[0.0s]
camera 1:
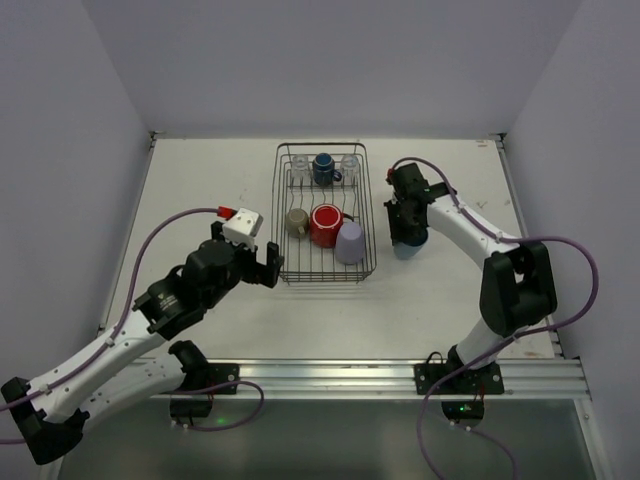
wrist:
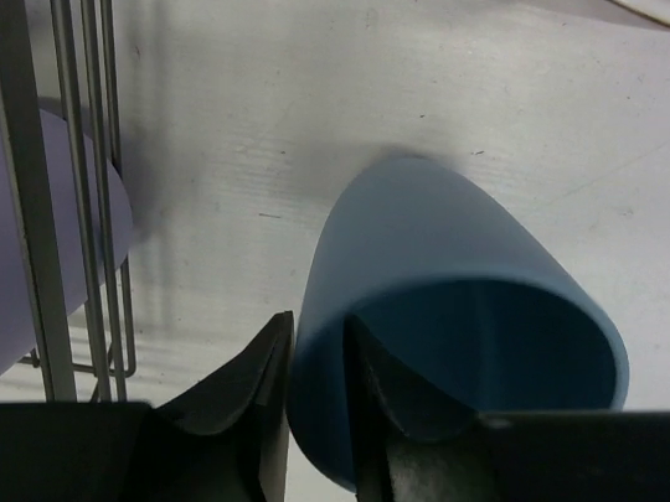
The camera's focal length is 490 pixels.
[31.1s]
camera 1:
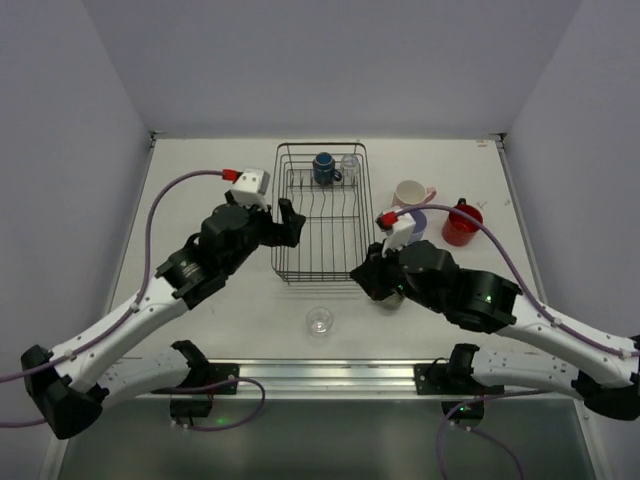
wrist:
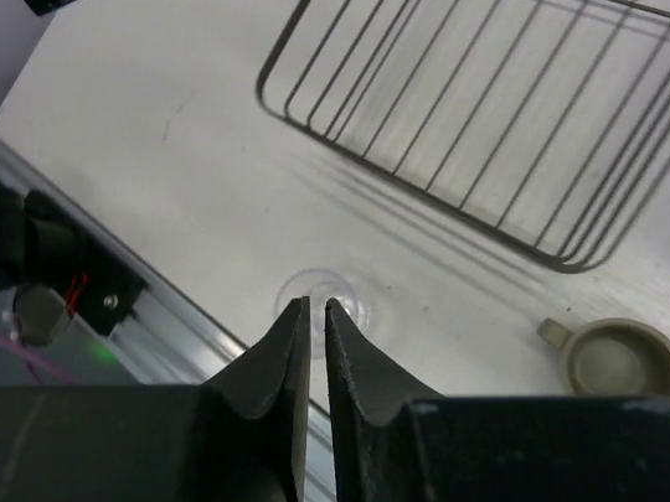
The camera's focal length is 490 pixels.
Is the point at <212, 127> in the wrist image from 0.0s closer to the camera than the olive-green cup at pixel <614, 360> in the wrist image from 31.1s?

Yes

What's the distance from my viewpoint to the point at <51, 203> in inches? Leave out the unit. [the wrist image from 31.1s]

20.7

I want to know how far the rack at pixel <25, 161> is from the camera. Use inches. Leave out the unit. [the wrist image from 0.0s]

3.2

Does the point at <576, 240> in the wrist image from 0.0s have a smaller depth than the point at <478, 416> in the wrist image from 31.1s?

No

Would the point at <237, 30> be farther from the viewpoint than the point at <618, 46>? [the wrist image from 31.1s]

Yes

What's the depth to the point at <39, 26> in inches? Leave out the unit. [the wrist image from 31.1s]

24.3

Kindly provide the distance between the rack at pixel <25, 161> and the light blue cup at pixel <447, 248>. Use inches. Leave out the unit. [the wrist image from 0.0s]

3.3

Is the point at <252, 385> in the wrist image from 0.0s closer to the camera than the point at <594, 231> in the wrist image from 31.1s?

Yes

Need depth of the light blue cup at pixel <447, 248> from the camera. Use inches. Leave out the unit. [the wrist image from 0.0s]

4.2

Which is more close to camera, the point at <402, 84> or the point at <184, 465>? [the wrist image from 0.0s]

point at <184, 465>

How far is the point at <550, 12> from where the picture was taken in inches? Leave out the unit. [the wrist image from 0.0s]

6.7

